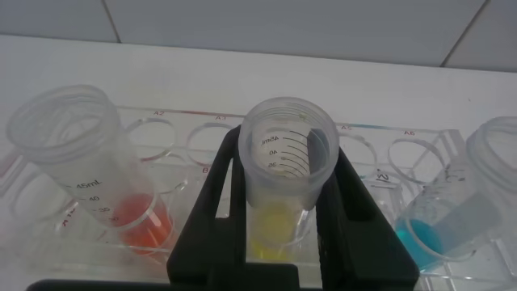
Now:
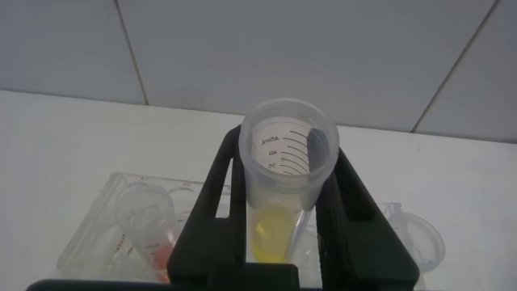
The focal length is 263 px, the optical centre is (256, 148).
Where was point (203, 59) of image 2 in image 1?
out of view
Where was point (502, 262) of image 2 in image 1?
out of view
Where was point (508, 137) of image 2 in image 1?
out of view
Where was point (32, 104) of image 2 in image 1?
out of view
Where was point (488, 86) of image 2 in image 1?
out of view
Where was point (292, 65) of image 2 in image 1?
out of view
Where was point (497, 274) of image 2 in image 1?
out of view
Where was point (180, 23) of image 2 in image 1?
out of view
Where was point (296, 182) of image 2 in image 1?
moved
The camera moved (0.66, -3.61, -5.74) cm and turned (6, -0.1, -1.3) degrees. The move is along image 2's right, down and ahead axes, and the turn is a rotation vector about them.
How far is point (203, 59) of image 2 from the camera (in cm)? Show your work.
Same point in image 1: out of view, so can't triangulate
Depth: about 34.0 cm
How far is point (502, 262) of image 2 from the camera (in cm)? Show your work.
Same point in image 1: out of view, so can't triangulate
Depth: about 25.4 cm
